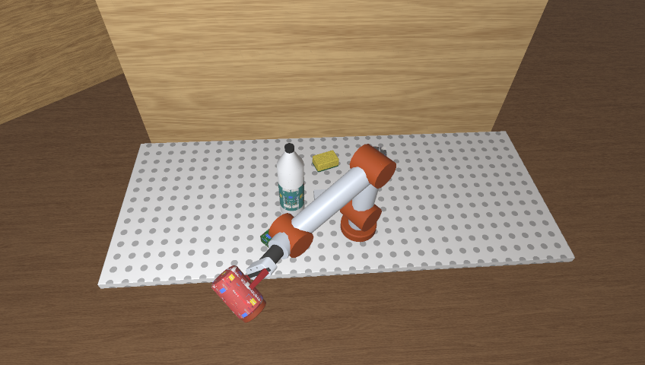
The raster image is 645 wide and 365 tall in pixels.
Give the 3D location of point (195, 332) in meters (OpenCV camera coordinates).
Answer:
(-0.636, 0.750, 2.065)

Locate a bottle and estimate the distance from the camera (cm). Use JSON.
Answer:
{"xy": [290, 181], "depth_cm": 133.6}

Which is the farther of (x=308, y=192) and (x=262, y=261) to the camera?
(x=308, y=192)

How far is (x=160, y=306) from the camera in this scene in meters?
2.152

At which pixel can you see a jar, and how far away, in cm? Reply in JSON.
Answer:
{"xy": [239, 293], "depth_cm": 107.3}

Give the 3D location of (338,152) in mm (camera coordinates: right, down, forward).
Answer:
(68, -124, 1710)

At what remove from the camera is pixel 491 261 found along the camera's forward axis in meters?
1.384

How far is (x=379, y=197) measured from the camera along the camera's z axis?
1.557 meters

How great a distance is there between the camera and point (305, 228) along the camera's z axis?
4.084 ft

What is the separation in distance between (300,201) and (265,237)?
172 mm

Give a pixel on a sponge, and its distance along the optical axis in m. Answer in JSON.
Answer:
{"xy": [325, 160], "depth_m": 1.620}

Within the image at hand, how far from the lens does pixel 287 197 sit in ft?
4.591

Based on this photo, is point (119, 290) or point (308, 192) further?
point (119, 290)

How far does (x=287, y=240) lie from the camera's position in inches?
48.29

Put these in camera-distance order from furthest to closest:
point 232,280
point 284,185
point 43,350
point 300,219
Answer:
point 43,350 → point 284,185 → point 300,219 → point 232,280

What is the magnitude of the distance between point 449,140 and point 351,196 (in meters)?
0.740

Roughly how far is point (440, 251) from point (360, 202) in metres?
0.342

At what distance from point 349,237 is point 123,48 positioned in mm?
1075

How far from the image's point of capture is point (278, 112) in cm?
179.9

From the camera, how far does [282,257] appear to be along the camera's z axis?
1.248 meters
